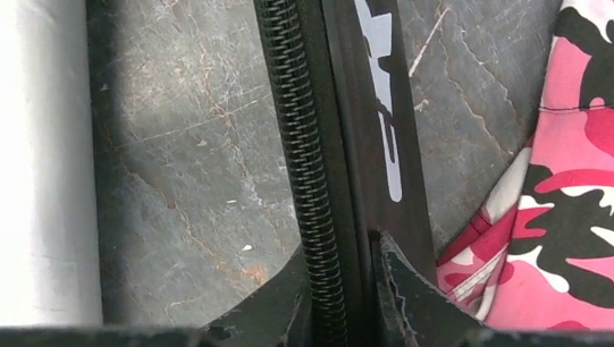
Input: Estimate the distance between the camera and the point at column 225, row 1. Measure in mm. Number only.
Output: 262
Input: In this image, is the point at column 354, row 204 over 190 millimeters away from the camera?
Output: no
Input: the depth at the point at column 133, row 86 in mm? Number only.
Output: 274
